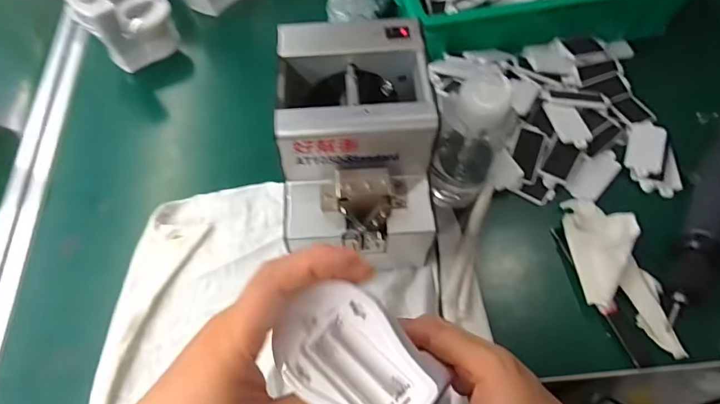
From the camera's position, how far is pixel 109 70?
55.1cm

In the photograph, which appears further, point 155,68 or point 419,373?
point 155,68

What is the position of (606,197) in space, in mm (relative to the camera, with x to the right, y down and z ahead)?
(253, -4, 469)

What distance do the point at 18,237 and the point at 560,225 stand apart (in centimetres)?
54.9

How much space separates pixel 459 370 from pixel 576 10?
0.445 m

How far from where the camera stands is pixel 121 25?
50.6 centimetres

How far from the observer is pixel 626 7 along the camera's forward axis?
522mm

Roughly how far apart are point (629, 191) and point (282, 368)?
41.1cm

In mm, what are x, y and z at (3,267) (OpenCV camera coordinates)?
(-356, 65, 419)

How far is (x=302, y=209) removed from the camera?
14.53 inches

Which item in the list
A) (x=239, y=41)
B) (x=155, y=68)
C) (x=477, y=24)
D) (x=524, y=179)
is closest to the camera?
(x=524, y=179)

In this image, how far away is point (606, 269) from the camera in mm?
401

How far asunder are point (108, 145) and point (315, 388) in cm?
48.3

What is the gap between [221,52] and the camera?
651 mm

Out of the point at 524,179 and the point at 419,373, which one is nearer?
the point at 419,373

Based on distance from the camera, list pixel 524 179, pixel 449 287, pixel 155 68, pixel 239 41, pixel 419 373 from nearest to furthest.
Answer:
pixel 419 373 < pixel 449 287 < pixel 524 179 < pixel 155 68 < pixel 239 41

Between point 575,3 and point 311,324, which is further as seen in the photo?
point 575,3

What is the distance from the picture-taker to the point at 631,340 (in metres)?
0.387

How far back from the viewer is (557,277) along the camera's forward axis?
0.431 m

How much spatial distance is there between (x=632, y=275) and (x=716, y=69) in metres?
0.545

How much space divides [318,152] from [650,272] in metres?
0.324

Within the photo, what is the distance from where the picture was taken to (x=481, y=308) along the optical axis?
1.315ft

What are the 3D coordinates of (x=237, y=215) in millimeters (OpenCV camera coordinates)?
(-128, 15, 453)
